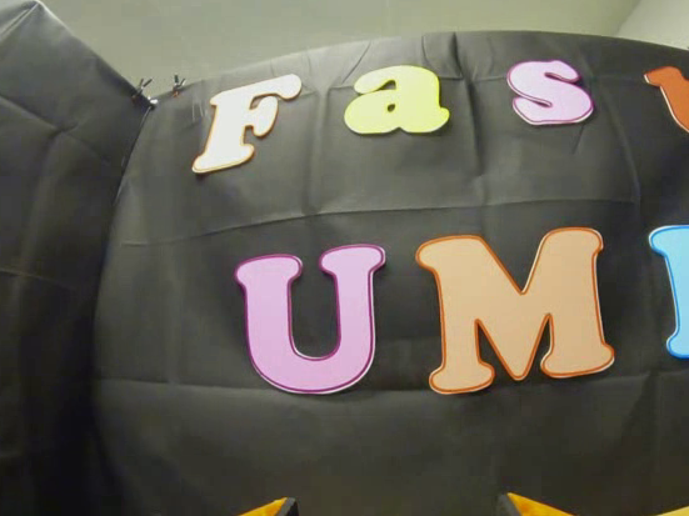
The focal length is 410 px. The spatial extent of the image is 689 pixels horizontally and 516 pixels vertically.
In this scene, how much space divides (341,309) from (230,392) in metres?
0.292

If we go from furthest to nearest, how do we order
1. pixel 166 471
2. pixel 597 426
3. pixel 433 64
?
pixel 433 64, pixel 166 471, pixel 597 426

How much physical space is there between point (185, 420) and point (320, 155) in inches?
27.95

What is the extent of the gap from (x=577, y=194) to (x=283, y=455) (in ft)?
2.658

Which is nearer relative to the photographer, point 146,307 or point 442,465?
point 442,465

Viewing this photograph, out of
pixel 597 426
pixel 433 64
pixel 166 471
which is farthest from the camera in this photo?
pixel 433 64

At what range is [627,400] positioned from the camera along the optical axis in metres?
0.522

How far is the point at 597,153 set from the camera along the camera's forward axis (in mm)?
699

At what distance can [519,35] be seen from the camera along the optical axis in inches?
34.69

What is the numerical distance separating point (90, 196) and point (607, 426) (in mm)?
1287

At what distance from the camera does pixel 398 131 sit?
840 mm

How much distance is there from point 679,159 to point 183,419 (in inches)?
50.08

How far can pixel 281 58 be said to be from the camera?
1.064 metres

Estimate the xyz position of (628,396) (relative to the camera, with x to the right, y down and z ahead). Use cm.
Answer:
(49.4, 26.4, 52.3)

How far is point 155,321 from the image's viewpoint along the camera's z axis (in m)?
0.834

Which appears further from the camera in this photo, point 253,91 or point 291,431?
point 253,91

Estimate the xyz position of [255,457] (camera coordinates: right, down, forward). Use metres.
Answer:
(-0.186, 0.426, 0.661)

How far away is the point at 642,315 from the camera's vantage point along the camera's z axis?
56.4 cm

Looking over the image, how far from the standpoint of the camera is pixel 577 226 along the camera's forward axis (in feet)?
2.151

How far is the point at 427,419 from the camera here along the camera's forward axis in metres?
0.606

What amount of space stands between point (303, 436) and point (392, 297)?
333mm

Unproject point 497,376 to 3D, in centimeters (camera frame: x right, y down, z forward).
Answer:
(25.4, 22.4, 60.0)

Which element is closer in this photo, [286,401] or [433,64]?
[286,401]
